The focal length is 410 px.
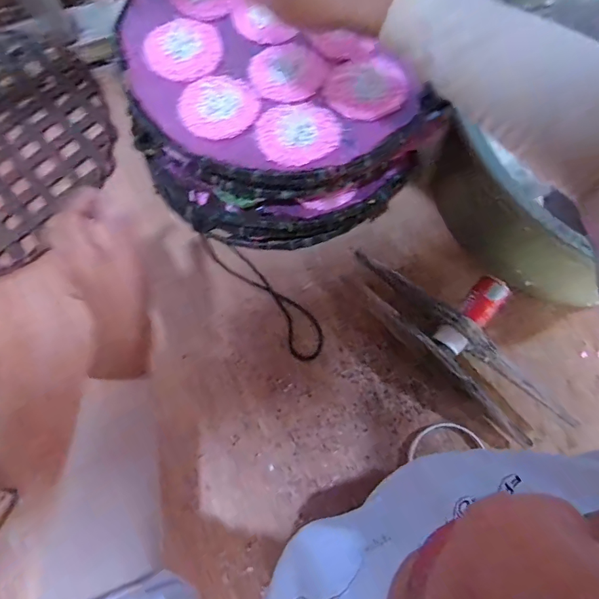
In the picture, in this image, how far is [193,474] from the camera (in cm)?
43.8

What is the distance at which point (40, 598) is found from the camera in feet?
1.361

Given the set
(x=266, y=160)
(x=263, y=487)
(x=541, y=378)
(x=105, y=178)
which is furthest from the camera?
(x=105, y=178)

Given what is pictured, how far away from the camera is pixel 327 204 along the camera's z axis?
45.5 centimetres

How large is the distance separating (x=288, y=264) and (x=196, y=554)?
330 mm

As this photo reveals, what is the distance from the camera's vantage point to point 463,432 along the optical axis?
1.505ft

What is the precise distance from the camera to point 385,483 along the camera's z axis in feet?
1.168

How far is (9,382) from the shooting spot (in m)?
0.477

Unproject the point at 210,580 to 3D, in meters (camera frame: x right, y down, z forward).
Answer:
(-0.088, 0.278, 0.408)

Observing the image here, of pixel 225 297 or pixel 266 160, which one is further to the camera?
pixel 225 297

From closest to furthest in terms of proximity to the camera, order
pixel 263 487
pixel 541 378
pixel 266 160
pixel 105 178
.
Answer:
pixel 266 160
pixel 263 487
pixel 541 378
pixel 105 178

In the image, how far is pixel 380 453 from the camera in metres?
0.453

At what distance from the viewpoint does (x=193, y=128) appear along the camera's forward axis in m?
0.410

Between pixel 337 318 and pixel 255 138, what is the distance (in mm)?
221

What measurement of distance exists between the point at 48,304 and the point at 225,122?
310mm

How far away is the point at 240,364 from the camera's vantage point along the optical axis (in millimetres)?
473

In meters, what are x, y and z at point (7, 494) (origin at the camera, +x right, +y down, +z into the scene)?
(-0.291, 0.194, 0.411)

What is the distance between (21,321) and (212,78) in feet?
1.180

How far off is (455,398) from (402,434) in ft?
0.240

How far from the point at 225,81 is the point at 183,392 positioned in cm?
33.7

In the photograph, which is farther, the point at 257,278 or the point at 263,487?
the point at 257,278

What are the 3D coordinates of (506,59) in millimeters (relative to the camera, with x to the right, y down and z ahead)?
(132, -153, 263)
